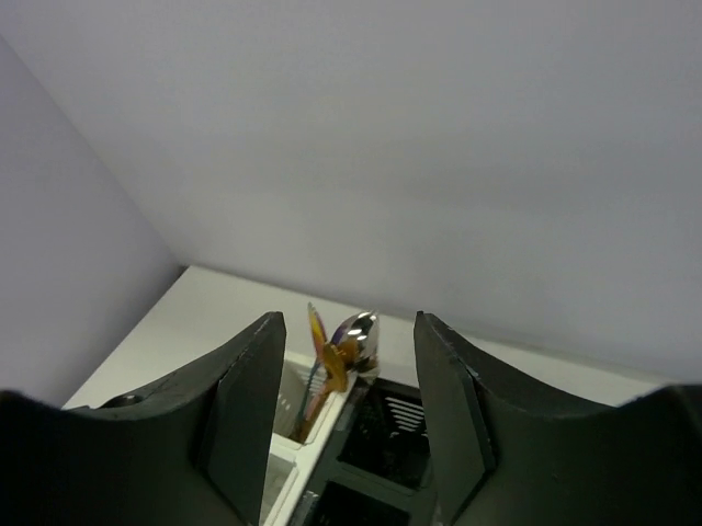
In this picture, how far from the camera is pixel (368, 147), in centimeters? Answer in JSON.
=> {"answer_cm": 44.2}
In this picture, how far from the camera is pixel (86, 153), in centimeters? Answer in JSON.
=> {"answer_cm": 69.5}
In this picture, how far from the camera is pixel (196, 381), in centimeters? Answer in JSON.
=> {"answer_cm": 8.5}
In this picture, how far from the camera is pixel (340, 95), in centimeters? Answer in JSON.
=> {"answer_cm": 41.0}
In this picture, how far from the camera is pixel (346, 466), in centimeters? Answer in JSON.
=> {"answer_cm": 36.7}
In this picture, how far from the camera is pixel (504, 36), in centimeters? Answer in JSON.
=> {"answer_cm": 30.7}
